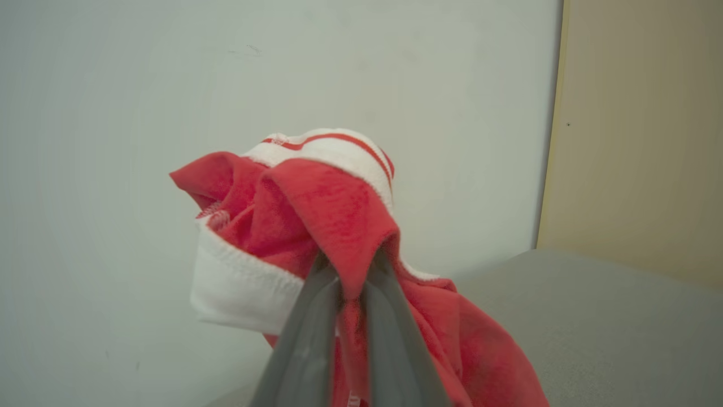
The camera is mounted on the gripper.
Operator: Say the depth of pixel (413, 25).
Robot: About 0.537 m.
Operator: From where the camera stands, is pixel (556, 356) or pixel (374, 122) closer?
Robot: Pixel (556, 356).
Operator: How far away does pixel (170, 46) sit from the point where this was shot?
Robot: About 0.369 m.
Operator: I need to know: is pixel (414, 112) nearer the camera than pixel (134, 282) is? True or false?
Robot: False.
